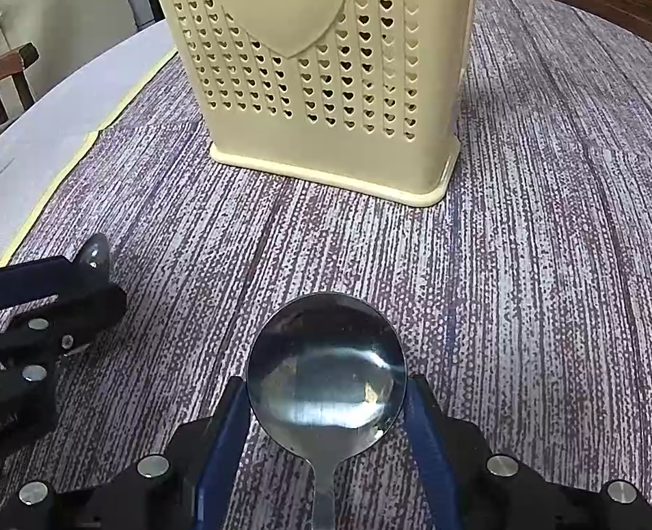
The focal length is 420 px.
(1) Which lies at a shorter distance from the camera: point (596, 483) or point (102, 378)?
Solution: Point (596, 483)
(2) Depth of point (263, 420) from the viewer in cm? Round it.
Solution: 11 centimetres
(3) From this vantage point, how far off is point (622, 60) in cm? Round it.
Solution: 29 centimetres
